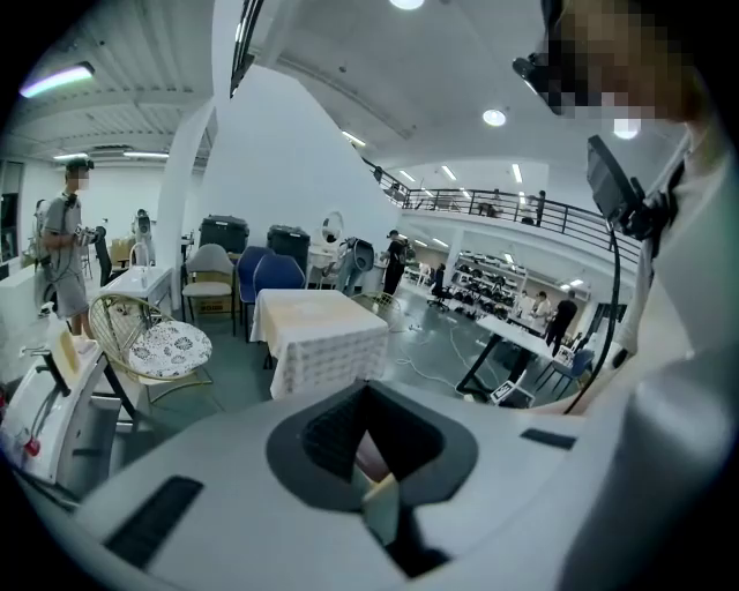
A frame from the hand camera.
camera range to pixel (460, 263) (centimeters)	469
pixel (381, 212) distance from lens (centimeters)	372
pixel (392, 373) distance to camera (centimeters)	159
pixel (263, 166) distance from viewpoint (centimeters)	199
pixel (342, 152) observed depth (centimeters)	262
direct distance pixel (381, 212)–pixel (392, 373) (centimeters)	340
